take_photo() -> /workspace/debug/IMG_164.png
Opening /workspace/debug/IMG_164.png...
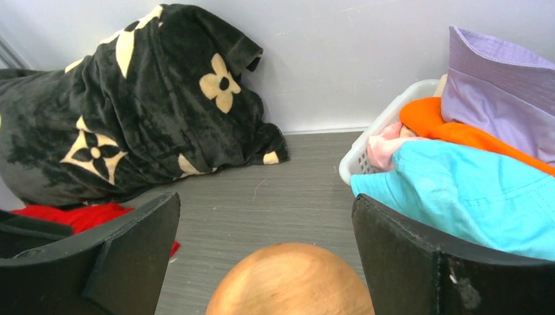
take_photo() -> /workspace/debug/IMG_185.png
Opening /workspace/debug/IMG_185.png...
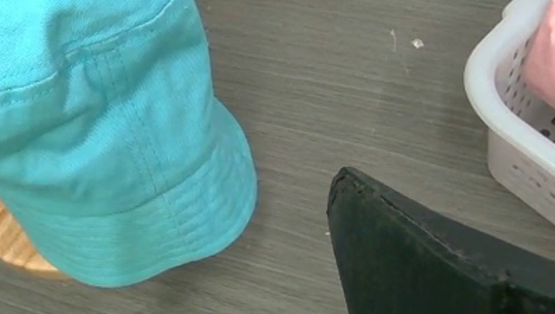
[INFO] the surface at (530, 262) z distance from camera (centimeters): 9.6
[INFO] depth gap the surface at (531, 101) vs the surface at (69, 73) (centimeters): 19.5
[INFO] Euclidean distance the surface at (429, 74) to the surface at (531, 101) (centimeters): 7.1
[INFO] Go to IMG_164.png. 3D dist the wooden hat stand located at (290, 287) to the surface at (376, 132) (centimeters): 32.9
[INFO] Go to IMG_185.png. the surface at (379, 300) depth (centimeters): 12.4
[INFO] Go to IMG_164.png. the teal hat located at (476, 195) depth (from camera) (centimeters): 28.4
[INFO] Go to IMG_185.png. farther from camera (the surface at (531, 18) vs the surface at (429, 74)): surface at (429, 74)
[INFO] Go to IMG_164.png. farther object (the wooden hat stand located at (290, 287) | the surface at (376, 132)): surface at (376, 132)
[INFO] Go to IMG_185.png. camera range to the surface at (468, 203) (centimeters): 40.6
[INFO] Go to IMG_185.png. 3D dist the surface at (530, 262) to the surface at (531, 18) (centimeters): 27.8
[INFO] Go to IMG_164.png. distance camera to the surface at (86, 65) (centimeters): 54.9
